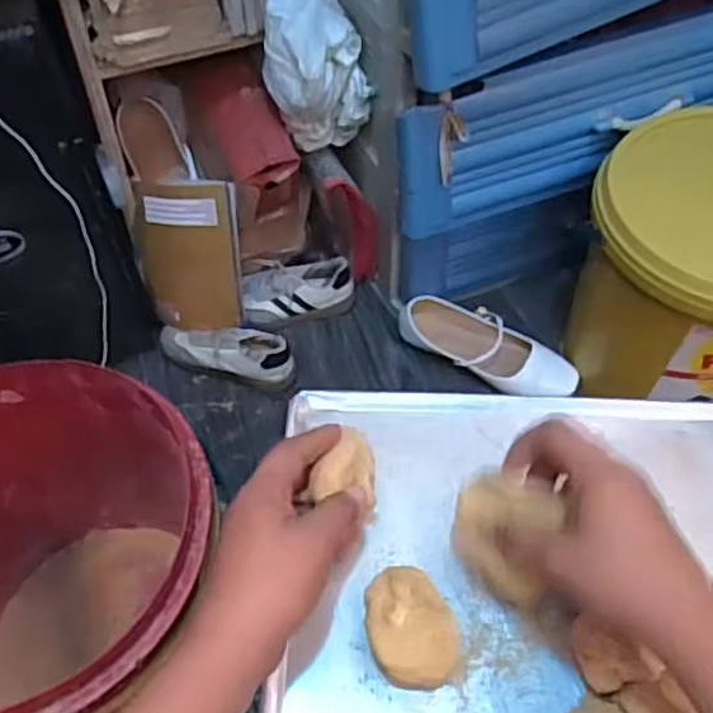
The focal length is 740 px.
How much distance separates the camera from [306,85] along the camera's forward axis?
0.82m

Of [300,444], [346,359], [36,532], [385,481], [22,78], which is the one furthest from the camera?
[346,359]

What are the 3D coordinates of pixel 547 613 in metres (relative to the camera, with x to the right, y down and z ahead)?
(0.112, 0.151, 0.442)

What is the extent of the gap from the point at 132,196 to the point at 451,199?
41.4cm

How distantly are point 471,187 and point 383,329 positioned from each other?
27.8 centimetres

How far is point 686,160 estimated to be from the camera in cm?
80.8

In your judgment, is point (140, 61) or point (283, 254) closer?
point (140, 61)

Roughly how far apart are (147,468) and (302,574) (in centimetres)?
40.4

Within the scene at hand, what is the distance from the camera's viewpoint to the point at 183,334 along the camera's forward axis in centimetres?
101.9

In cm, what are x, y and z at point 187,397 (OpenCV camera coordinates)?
(-22.8, 5.5, 100.2)

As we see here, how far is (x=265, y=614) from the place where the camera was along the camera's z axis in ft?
1.18

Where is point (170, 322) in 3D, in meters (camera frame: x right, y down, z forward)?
(-0.257, -0.047, 1.024)

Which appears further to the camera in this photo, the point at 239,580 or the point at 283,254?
the point at 283,254

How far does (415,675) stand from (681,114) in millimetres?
698

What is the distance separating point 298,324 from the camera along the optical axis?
1.06 m

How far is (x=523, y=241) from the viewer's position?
3.432 ft

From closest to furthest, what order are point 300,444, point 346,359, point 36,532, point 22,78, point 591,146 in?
point 300,444, point 22,78, point 36,532, point 591,146, point 346,359

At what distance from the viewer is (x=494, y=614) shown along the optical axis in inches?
17.97

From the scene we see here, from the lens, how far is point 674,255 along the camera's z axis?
76.2cm

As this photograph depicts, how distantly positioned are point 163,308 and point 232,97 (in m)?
0.30

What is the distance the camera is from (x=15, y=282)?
2.829 ft

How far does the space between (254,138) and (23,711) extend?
64.2 cm

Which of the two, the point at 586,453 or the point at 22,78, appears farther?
the point at 22,78
